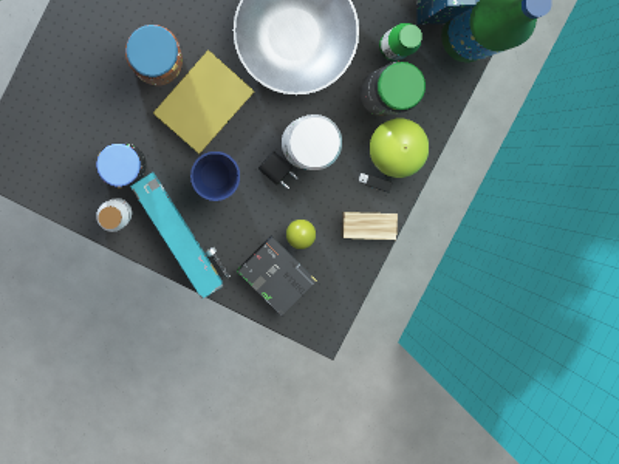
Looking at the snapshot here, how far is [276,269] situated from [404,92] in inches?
12.43

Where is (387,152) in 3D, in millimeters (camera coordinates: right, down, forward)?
(108, -110, 1315)

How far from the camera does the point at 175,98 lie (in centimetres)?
132.7

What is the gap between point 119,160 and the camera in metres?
1.244

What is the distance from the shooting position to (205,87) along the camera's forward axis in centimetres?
133.0

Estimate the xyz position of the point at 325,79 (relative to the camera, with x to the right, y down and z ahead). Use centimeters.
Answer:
(2.3, -21.4, 133.6)

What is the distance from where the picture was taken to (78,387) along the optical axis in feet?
7.372

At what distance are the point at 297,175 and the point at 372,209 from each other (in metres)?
0.120

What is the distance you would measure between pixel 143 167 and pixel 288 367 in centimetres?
110.7

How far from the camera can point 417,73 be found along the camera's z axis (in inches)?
48.49

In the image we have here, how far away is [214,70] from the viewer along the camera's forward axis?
1329 mm

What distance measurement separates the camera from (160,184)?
132.6 cm

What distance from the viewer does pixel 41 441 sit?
2248 millimetres

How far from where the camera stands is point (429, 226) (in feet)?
7.561

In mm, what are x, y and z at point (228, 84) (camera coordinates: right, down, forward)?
(-114, -208, 1333)
